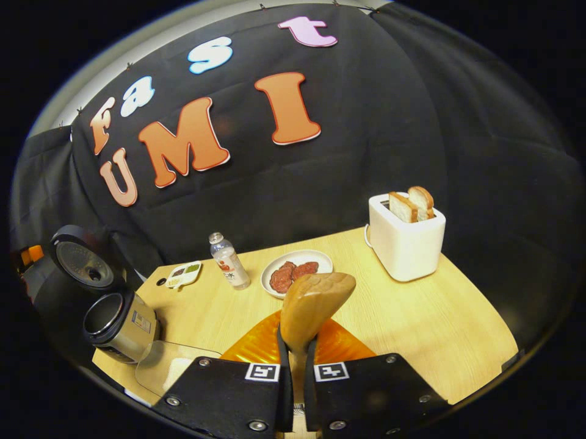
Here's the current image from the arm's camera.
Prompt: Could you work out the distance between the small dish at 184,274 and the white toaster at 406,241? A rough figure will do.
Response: 77 cm

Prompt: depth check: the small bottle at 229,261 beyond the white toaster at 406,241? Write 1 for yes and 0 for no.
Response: 1

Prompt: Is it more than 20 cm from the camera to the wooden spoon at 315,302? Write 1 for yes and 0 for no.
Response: 0

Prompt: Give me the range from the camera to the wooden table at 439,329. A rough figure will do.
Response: 22 cm

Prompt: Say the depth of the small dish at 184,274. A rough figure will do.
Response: 67 cm

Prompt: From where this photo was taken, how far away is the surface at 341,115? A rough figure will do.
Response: 55 cm

